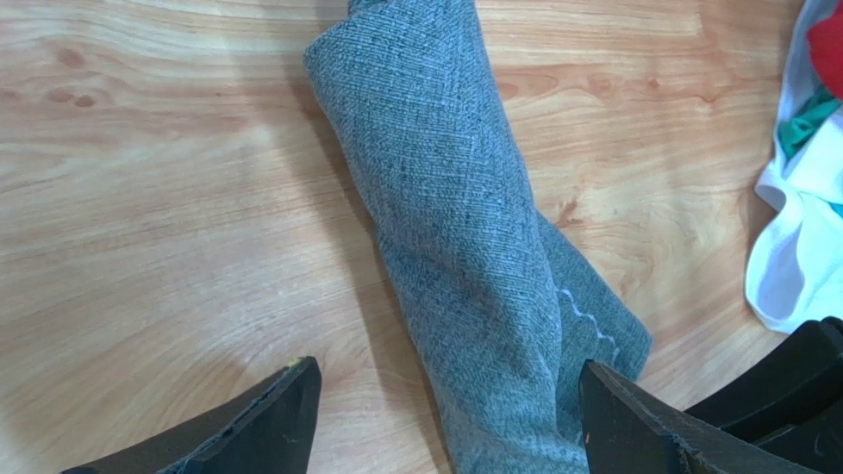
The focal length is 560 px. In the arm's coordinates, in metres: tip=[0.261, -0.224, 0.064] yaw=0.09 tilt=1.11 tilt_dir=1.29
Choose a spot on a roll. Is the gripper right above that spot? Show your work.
Roll: at (449, 392)
Going straight down, the gripper lands at: (355, 376)
Error right in the picture ≈ 0.027 m
Error up in the picture ≈ -0.005 m
Picture right, in the arm's axes = (cos(yaw), sin(yaw)) = (cos(0.09), sin(0.09)) = (0.996, 0.090)
Picture up, in the arm's axes = (-sin(yaw), cos(yaw)) = (-0.090, 0.996)
Move = error right × picture right + error up × picture up = 0.027 × (0.996, 0.090) + (-0.005) × (-0.090, 0.996) = (0.027, -0.003) m
Target = tip + move = (0.261, -0.224) + (0.027, -0.003) = (0.288, -0.227) m
Length of the move = √(0.027² + (-0.003)²) = 0.027 m
Lined up (within 0.02 m)? 0.027 ≥ 0.02, so no
